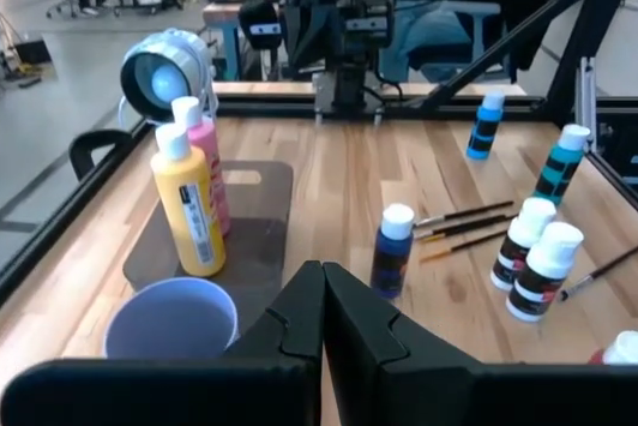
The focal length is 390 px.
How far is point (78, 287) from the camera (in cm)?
42.5
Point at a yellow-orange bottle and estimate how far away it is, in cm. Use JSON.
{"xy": [179, 163], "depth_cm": 34.4}
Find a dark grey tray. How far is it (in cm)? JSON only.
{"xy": [248, 277], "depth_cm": 42.7}
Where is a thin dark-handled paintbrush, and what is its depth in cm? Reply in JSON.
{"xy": [480, 240], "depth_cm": 45.5}
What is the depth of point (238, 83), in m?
0.88
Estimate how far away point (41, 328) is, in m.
0.39
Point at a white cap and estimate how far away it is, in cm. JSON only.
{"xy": [397, 214], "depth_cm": 34.6}
